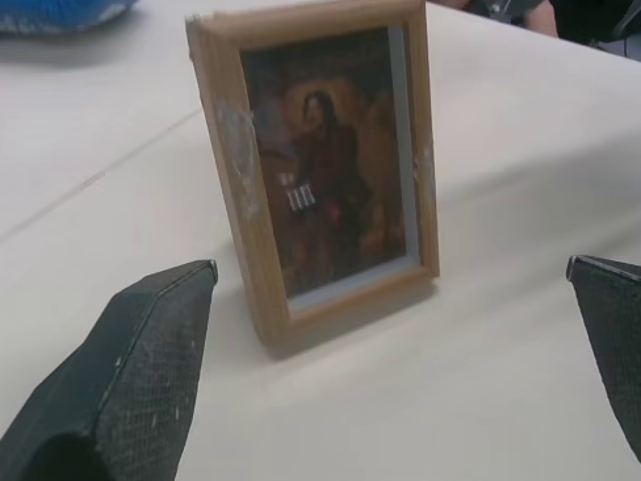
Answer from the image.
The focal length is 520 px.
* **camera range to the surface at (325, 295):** 27.7 cm
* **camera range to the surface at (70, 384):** 6.2 cm
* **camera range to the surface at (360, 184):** 26.7 cm
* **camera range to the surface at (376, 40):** 24.1 cm
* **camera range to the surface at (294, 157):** 24.8 cm
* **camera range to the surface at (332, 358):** 27.2 cm
